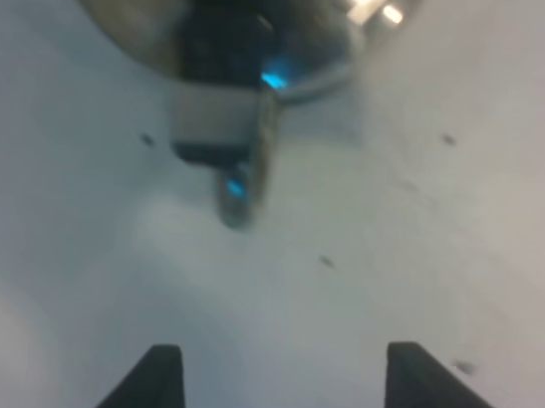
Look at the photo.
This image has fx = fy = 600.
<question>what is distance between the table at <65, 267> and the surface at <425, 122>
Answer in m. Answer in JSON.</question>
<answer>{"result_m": 0.158}</answer>
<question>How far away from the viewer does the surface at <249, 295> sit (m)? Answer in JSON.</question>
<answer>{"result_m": 0.252}</answer>
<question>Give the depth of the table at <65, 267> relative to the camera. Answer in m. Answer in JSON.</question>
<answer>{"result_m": 0.256}</answer>
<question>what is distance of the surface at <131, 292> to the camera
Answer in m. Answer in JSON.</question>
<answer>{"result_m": 0.257}</answer>
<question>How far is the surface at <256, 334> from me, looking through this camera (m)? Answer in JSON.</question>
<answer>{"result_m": 0.257}</answer>
